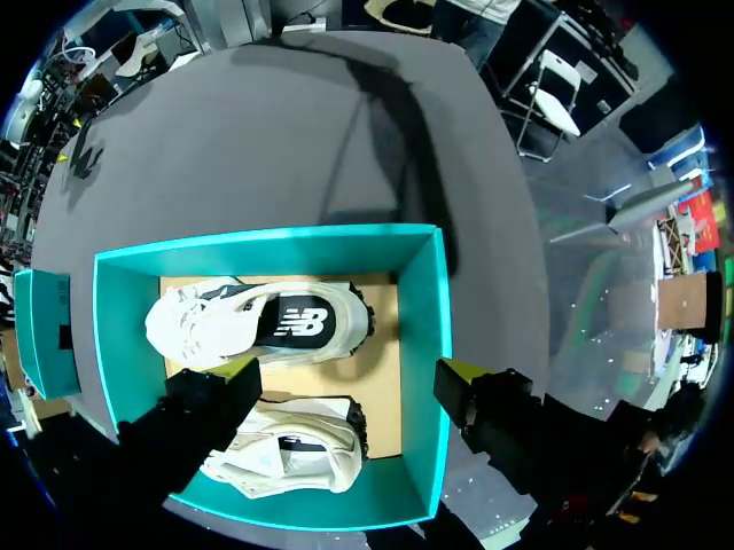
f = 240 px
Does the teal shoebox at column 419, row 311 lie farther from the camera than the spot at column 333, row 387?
no
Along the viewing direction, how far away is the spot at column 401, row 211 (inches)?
12.9
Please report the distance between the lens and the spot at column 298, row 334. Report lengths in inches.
9.6
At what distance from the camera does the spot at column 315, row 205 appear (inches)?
12.6
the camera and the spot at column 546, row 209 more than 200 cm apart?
no
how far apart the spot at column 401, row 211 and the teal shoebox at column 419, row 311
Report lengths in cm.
16.1
